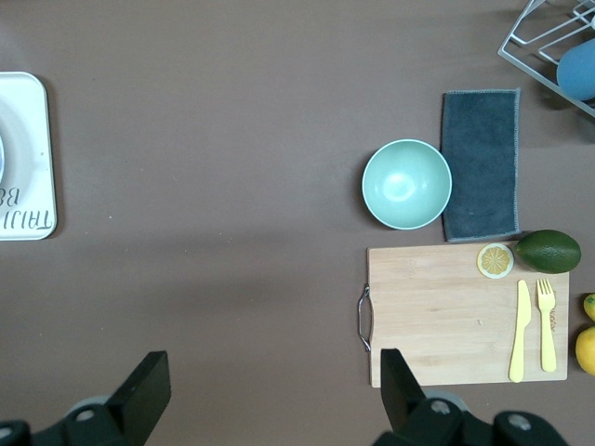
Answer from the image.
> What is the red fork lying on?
The fork is actually pale yellow, and it is lying on the wooden board.
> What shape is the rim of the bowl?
The rim of the bowl is round.
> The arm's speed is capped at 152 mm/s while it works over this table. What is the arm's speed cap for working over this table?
The arm's speed is capped at 152 mm/s.
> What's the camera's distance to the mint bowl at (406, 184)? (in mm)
Approximately 571 mm.
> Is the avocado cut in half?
No, it's whole.
